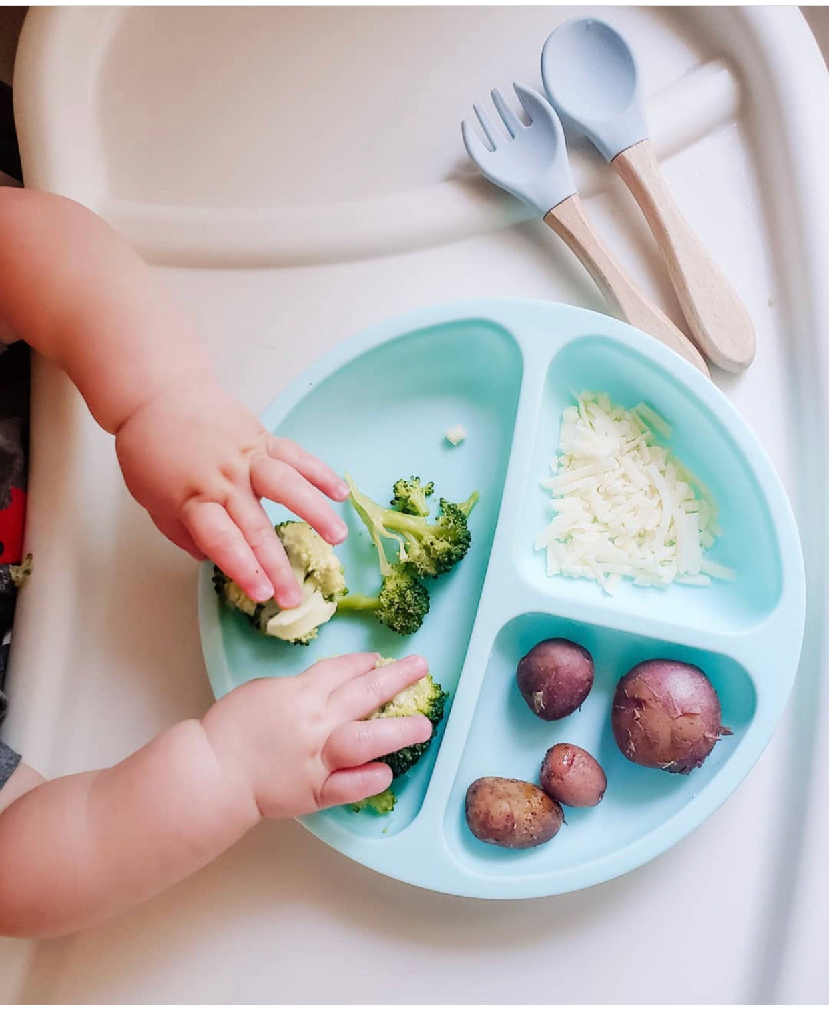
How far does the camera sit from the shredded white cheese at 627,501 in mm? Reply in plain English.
It's roughly 395 millimeters from the lens.

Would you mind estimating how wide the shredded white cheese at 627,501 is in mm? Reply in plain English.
About 56 millimeters.

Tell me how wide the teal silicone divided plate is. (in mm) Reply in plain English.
Probably around 196 millimeters.

